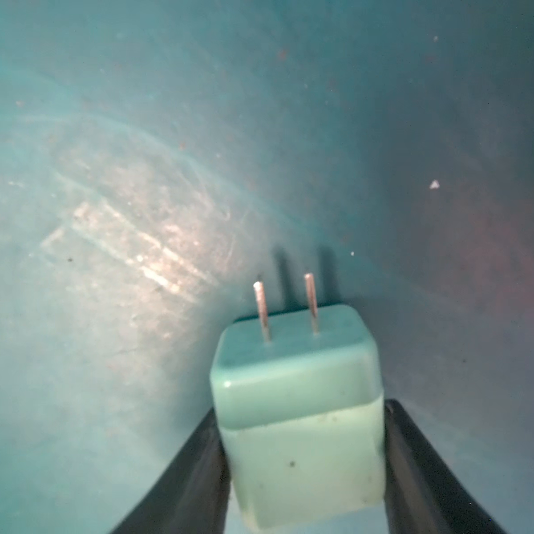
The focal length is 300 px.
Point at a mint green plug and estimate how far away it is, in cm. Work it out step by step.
Position in the image: (298, 386)
Edge pixels: (216, 416), (382, 389)
Apparent size = sqrt((382 - 216)^2 + (416 - 389)^2) = 168 px
Real size: about 4.2 cm
Distance = focal length * real size / apparent size = 300 * 4.2 / 168 = 7.5 cm
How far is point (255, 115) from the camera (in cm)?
8.4
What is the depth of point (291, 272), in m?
0.094
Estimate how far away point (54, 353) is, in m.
0.090
